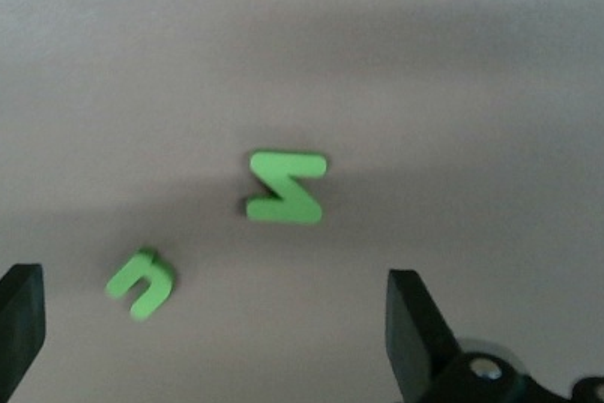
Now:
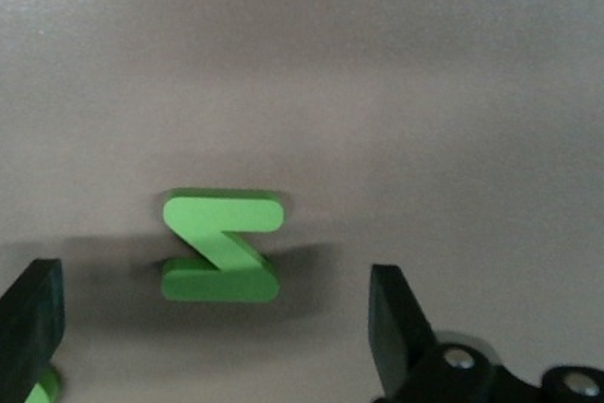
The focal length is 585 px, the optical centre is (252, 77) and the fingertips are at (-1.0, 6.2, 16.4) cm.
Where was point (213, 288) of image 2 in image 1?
[279, 211]
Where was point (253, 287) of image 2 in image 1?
[306, 213]
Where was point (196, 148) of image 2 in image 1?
[270, 122]
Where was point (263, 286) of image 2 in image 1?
[313, 212]
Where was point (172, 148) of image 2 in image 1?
[255, 121]
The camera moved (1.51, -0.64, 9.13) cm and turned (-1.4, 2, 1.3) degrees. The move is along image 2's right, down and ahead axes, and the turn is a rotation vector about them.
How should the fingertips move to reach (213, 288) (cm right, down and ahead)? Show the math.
In image 1: (279, 211)
Lens distortion: small
Without the rotation = (279, 211) rotated by (1.4, -2, -1.3) degrees = (261, 195)
Parallax in y = 195 - 288 = -93 px
Pixels from centre = 195 - 77 = 118 px
Depth = (focal length × move down - pixels from centre × move ahead) / parallax = (585 × (-0.64) - 118 × 9.13) / (-93) = (-374.4 - 1077.34) / (-93) = -1451.74 / (-93) = 15.6 cm
Right of the camera = (x - centre x) × depth / focal length = (213 - 252) × 15.6 / 585 = -1.0 cm
Down from the camera = (y - centre y) × depth / focal length = (288 - 77) × 15.6 / 585 = 5.6 cm
Offset = (right, down, depth) - fingertips = (-1.0, 5.6, 15.6) - (-1.0, 6.2, 16.4) = (0.0, -0.6, -0.8) cm
If I closed now, would that point be between the fingertips? yes
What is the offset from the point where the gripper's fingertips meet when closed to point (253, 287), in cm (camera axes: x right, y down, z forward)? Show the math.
In image 1: (306, 213)
Lens distortion: small
Without the rotation = (306, 213) rotated by (1.4, -2, -1.3) degrees = (288, 197)
Parallax in y = 197 - 287 = -90 px
Pixels from centre = 197 - 77 = 120 px
Depth = (focal length × move down - pixels from centre × move ahead) / parallax = (585 × (-0.64) - 120 × 9.13) / (-90) = (-374.4 - 1095.6) / (-90) = -1470 / (-90) = 16.3 cm
Right of the camera = (x - centre x) × depth / focal length = (253 - 252) × 16.3 / 585 = 0.0 cm
Down from the camera = (y - centre y) × depth / focal length = (287 - 77) × 16.3 / 585 = 5.9 cm
Offset = (right, down, depth) - fingertips = (0.0, 5.9, 16.3) - (-1.0, 6.2, 16.4) = (1.0, -0.3, -0.1) cm
If I closed now, would that point be between the fingertips? yes
